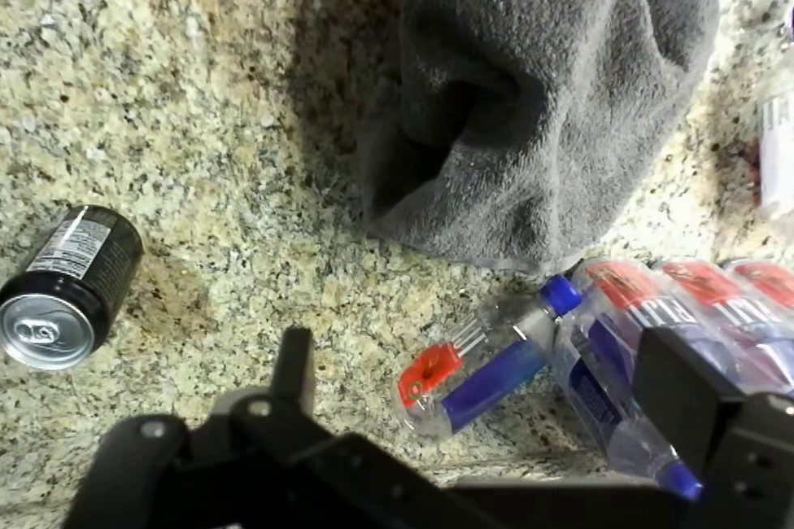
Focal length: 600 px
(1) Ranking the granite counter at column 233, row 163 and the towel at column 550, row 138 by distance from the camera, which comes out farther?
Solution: The granite counter
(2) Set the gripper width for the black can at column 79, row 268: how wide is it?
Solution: ~6.1 cm
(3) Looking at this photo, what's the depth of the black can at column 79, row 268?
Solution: ~36.2 cm
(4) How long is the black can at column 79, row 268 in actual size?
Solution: ~12.2 cm
